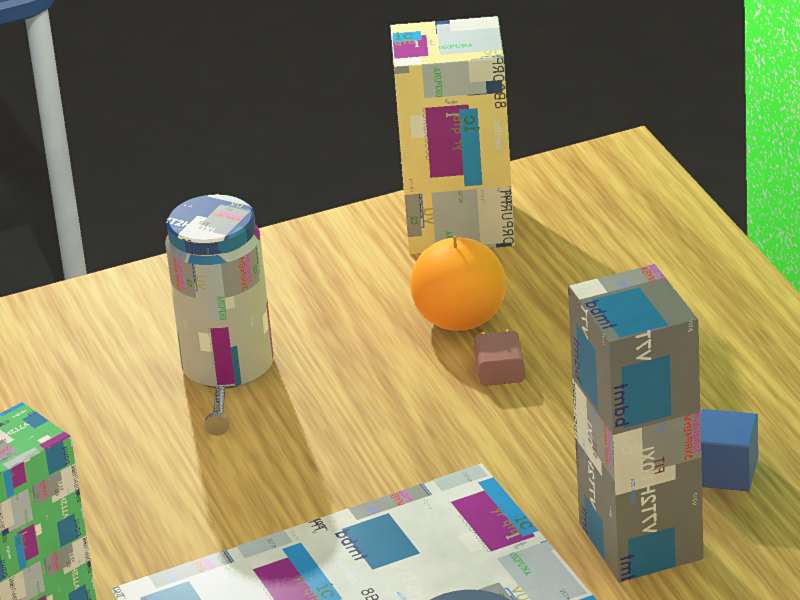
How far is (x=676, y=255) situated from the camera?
2.65 meters

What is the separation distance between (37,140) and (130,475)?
2.04 meters

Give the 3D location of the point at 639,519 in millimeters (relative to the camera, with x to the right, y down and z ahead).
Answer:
(168, 154, 2284)

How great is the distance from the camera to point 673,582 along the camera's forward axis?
90.75 inches

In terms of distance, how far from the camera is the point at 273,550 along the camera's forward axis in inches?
93.17

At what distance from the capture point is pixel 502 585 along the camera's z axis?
231.5cm

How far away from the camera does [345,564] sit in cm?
234.7

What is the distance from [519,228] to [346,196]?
158.2 centimetres

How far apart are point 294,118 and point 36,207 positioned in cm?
38.7

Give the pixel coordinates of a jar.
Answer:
[219,291]

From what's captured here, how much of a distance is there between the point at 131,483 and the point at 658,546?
1.349ft

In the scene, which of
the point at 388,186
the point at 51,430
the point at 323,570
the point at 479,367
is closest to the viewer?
the point at 51,430

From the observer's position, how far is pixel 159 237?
4222 mm

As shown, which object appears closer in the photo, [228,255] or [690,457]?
[690,457]

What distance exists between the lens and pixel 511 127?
4.39 m

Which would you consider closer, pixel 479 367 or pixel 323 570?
pixel 323 570

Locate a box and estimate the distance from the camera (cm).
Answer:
(637,421), 223.7 cm

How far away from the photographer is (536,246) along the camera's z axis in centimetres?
267.8

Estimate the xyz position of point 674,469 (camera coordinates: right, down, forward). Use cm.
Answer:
(19.1, 11.8, 227.1)
